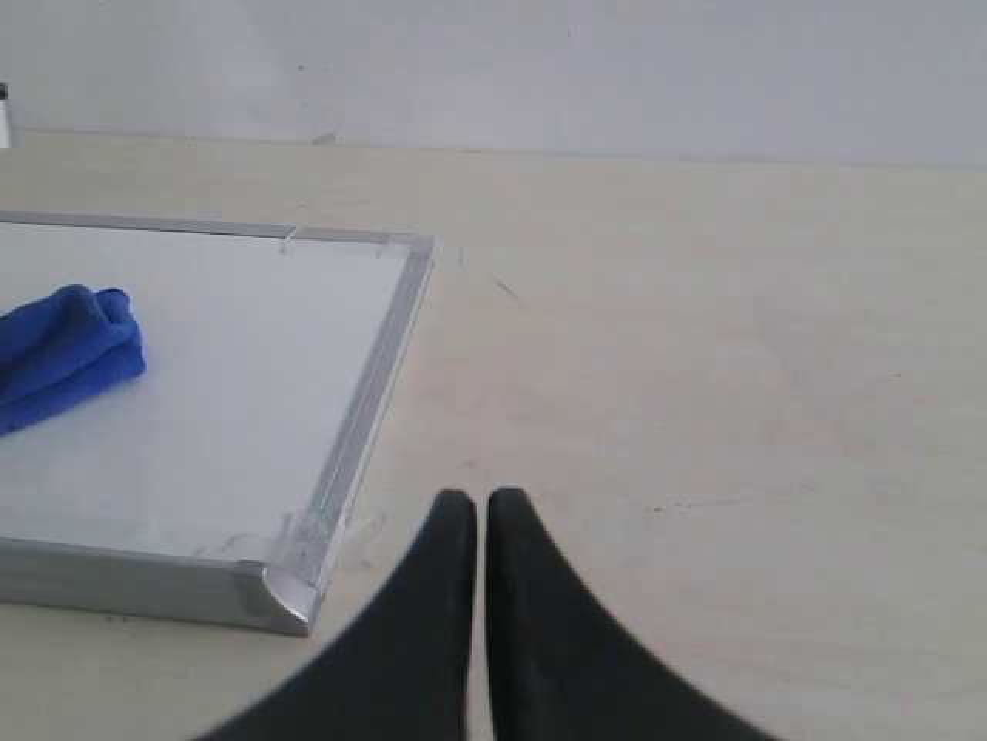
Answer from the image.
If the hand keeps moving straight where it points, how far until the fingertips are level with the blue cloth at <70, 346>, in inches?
10.0 in ahead.
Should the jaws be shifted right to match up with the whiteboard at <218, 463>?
No.
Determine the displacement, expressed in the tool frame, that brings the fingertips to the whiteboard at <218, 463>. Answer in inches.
Move 4.8 in left, 4.1 in down and 8.2 in forward.
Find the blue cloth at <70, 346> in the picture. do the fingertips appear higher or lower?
The fingertips are lower in the picture.
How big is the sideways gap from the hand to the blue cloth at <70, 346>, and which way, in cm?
About 20.4 cm left.
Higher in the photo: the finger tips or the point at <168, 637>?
In the photo, the finger tips appear higher than the point at <168, 637>.
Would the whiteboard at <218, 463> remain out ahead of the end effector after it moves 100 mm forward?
Yes.
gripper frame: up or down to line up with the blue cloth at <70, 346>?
Move down.
